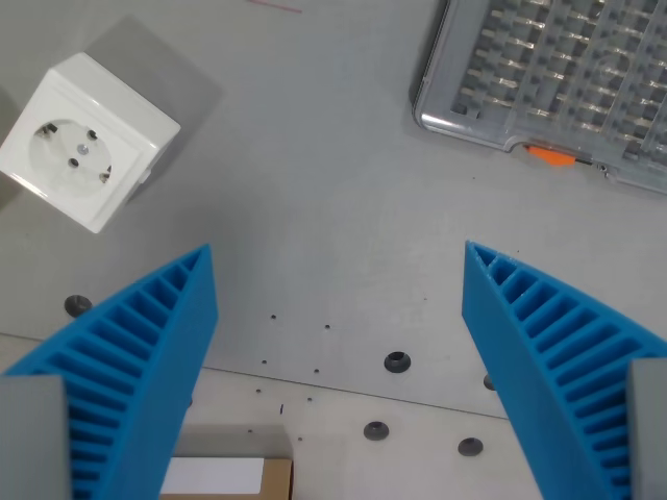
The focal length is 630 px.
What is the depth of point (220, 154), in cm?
36.2
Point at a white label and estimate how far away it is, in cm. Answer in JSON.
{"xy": [224, 476], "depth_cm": 44.3}
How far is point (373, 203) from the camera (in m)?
0.38
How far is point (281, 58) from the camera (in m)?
0.34
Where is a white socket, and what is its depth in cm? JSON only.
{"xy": [84, 139], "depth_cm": 32.5}
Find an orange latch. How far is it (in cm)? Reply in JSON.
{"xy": [550, 156], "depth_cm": 34.6}
